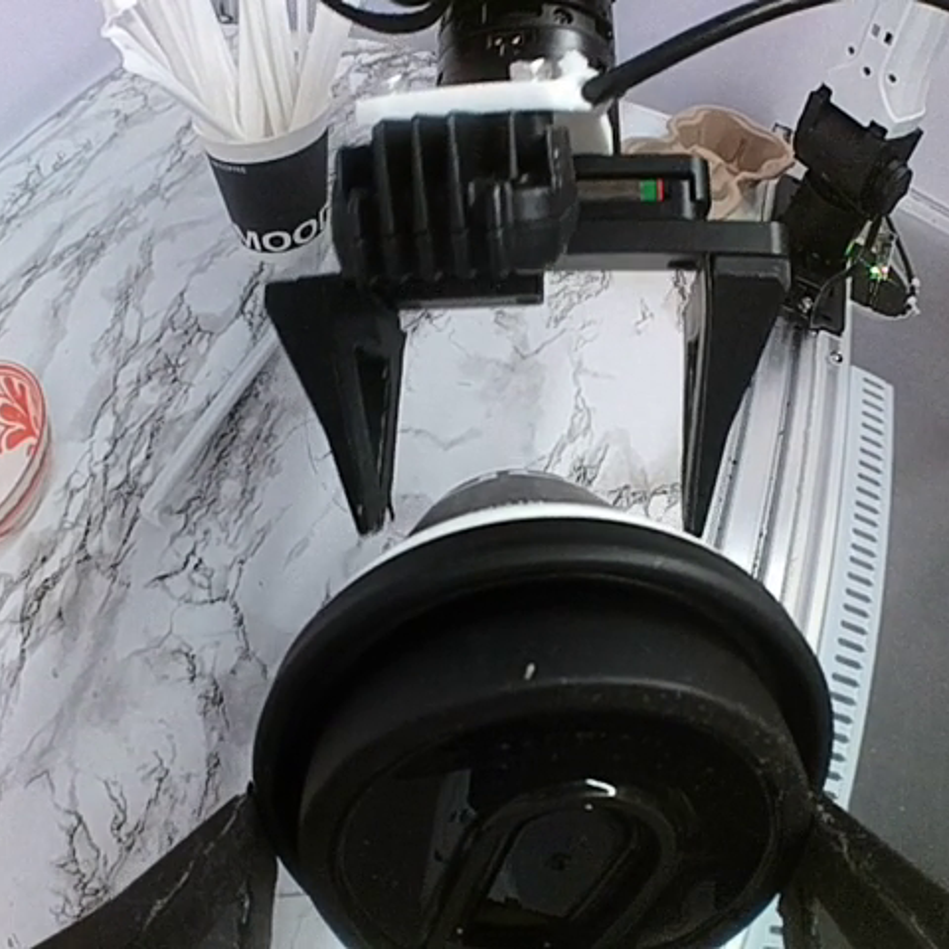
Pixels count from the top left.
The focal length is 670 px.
remaining TCP advance to the cup at (275, 178), in millimetres? Just the number.

337

Tell me the horizontal and vertical moves to align the end effector with the cup at (275, 178). Use millimetres. Just the number. Positive means left and down.

(+148, -108)

